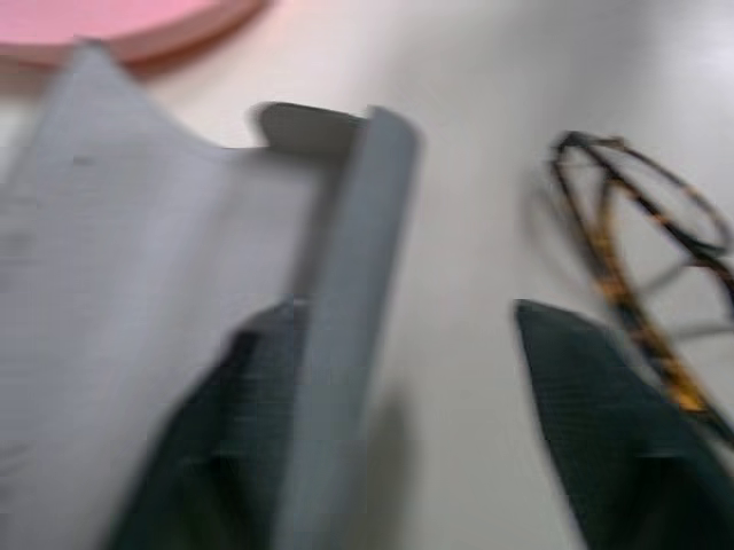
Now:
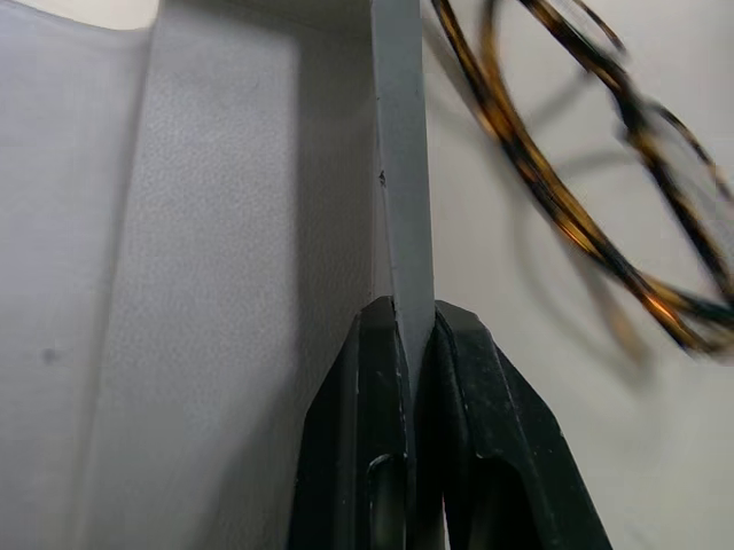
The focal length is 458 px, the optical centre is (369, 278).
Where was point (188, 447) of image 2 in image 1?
out of view
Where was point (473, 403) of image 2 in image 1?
on the gripper
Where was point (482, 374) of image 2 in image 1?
on the gripper
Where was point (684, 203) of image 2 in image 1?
out of view
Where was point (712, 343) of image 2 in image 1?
out of view
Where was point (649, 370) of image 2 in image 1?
out of view
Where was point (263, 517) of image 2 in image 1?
out of view
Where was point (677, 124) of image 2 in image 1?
out of view
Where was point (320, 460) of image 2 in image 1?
on the gripper
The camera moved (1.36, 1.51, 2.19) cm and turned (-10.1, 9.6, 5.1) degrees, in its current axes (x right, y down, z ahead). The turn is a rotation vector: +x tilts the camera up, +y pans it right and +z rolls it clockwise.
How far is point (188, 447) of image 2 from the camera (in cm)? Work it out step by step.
Match in image 1: out of view, so can't triangulate
Depth by eye ≈ 8.2 cm
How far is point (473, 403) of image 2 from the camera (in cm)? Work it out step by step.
Match in image 1: it moves with the camera, so can't triangulate
Depth by eye ≈ 6.3 cm
